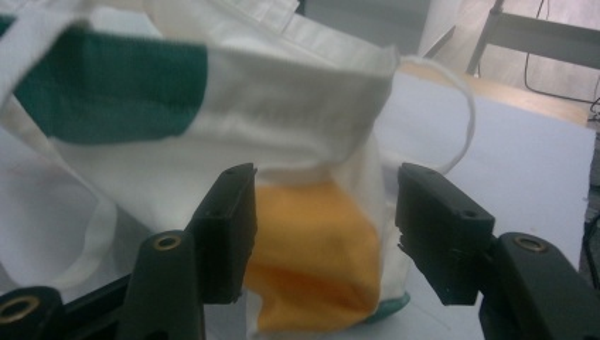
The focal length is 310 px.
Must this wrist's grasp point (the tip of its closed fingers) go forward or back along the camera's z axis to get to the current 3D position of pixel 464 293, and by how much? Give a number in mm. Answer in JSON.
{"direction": "back", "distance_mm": 37}

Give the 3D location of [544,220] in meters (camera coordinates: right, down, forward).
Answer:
(0.201, 0.041, 0.250)

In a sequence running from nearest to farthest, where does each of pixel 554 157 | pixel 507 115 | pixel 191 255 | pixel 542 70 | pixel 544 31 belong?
pixel 191 255 → pixel 554 157 → pixel 507 115 → pixel 544 31 → pixel 542 70

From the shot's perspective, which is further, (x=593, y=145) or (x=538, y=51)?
(x=538, y=51)

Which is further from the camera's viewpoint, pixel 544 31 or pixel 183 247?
pixel 544 31

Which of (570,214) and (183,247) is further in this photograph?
(570,214)

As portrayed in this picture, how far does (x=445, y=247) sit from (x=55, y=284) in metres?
0.24

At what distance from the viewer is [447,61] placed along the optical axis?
1.82 metres

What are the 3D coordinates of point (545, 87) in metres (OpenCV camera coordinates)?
(1.299, -0.440, 1.603)

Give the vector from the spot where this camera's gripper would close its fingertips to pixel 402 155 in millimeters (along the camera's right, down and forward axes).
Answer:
(93, -24, 190)

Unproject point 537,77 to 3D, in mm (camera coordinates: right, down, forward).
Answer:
(1308, -513, 1672)

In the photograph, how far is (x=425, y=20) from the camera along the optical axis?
59.61 inches

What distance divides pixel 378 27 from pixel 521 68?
86.9 centimetres

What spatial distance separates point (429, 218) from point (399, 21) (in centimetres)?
174.9

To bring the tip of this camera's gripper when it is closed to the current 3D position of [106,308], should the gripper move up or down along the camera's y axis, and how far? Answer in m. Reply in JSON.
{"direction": "down", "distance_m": 0.019}

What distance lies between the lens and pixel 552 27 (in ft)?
4.29

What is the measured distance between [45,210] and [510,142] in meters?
0.44

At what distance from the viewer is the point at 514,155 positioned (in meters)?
0.30

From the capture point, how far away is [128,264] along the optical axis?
0.737 feet

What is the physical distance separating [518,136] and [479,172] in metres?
0.08

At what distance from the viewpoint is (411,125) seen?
34.1 centimetres

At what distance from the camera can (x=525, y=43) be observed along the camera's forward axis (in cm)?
138.4

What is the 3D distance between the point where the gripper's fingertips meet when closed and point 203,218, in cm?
5.4

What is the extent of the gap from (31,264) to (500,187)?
1.231ft

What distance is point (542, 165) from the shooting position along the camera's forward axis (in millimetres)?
292

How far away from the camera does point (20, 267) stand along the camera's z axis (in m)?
0.21

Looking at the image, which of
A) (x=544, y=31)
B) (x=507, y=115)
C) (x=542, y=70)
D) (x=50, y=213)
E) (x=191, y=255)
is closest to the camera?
(x=191, y=255)
